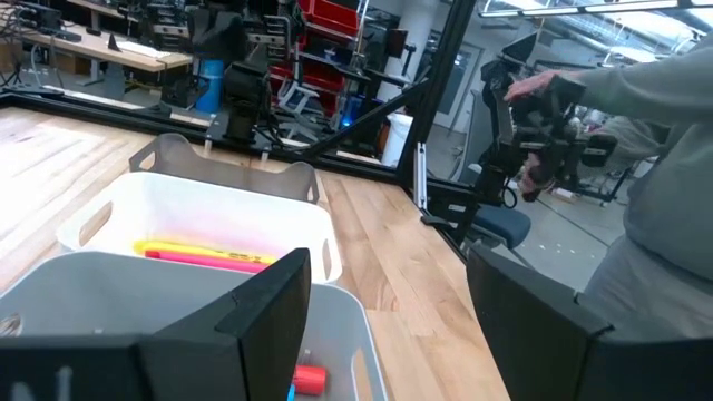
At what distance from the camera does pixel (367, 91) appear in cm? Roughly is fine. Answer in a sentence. It's roughly 370 centimetres from the lens.
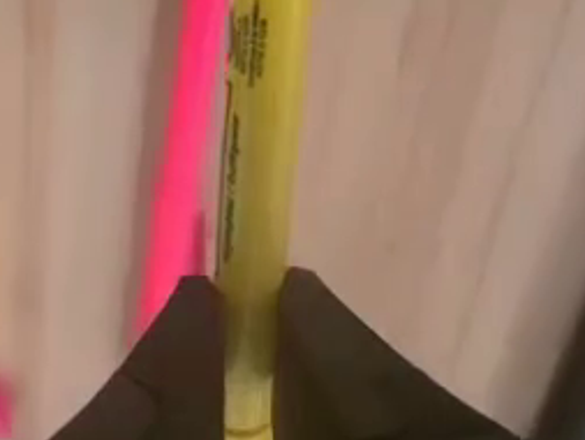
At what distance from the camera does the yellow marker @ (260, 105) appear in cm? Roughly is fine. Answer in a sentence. It's roughly 9 centimetres from the lens.
